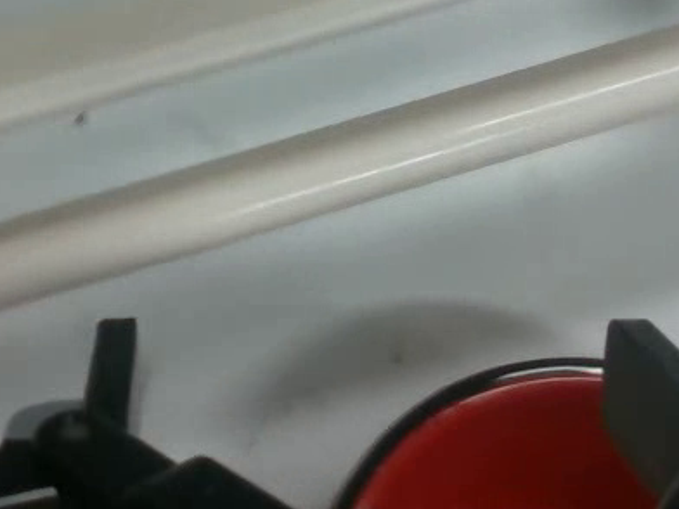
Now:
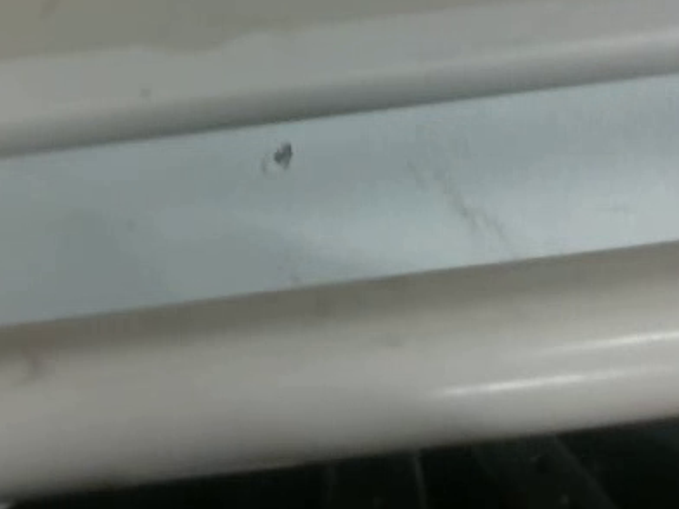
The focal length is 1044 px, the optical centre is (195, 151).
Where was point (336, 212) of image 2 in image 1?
[122, 155]
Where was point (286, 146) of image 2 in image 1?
[79, 117]
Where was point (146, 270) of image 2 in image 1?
out of view
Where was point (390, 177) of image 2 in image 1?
[156, 126]
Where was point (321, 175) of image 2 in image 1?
[109, 132]
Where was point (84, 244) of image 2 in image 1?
out of view
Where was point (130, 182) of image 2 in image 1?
out of view
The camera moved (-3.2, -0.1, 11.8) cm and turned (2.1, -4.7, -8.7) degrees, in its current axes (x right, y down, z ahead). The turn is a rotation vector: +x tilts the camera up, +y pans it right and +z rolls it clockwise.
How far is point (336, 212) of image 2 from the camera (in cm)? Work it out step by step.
Match in image 1: (122, 155)
Lens distortion: small
Without the rotation = (122, 155) rotated by (-2.1, 4.7, 8.7) degrees = (205, 189)
Disparity in x = 205 − 336 = -131 px
Pixels from centre = 205 − 195 = 10 px
Depth = (focal length × move right − pixels from centre × move ahead) ÷ disparity = (1044 × (-3.2) − 10 × 11.8) ÷ (-131) = (-3340.8 − 118) ÷ (-131) = -3458.8 ÷ (-131) = 26.4 cm
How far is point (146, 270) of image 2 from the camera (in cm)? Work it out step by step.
Match in image 1: out of view, so can't triangulate
Depth by eye ≈ 26.1 cm
